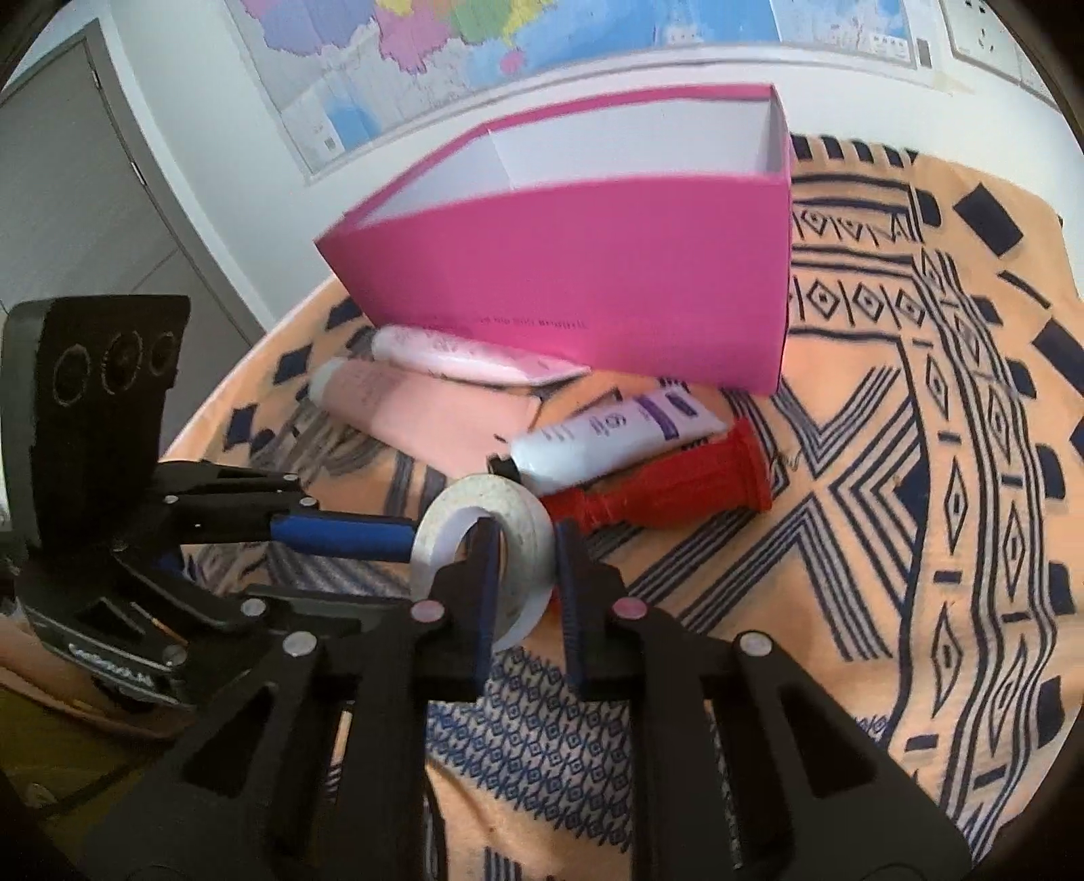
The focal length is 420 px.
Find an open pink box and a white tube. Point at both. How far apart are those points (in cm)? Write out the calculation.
Open pink box: pixel (597, 270), depth ≈ 16.6 cm
White tube: pixel (610, 434), depth ≈ 15.9 cm
Offset across the image ≈ 6.9 cm
Depth offset = 16.6 - 15.9 = 0.7 cm
Distance = √(offset across the image² + depth offset²) = √(6.9² + 0.7²) = 6.9 cm
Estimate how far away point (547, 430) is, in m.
0.161
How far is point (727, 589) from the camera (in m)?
0.125
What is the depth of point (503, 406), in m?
0.213
